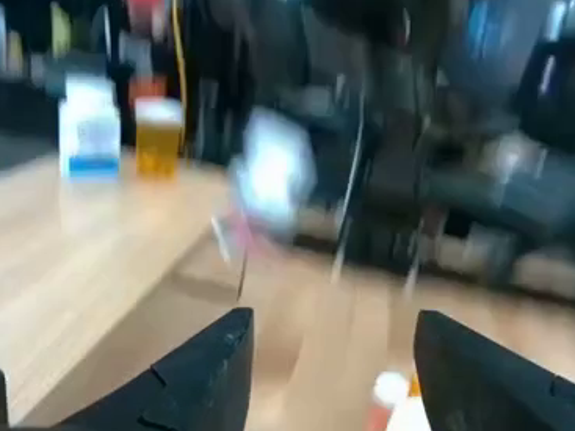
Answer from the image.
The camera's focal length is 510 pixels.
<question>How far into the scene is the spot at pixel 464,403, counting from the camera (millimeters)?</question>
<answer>79mm.</answer>
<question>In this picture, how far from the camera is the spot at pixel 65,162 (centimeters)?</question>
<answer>47.3cm.</answer>
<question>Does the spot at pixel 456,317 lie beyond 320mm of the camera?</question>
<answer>Yes.</answer>
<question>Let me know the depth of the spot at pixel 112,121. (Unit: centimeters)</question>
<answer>47.4cm.</answer>
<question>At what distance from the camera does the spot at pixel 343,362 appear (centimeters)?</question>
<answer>51.3cm.</answer>
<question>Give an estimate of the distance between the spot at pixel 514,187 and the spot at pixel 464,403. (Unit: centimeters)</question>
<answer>94.7cm.</answer>
